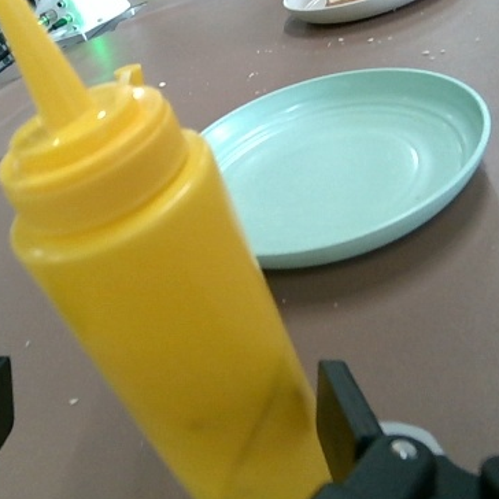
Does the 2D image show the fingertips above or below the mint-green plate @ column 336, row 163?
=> below
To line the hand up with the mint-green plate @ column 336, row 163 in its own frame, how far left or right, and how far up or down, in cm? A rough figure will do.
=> right by 10 centimetres, up by 5 centimetres
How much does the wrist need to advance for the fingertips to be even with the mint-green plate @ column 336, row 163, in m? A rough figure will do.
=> 0.18 metres
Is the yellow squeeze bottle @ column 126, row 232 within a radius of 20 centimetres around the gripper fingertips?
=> yes
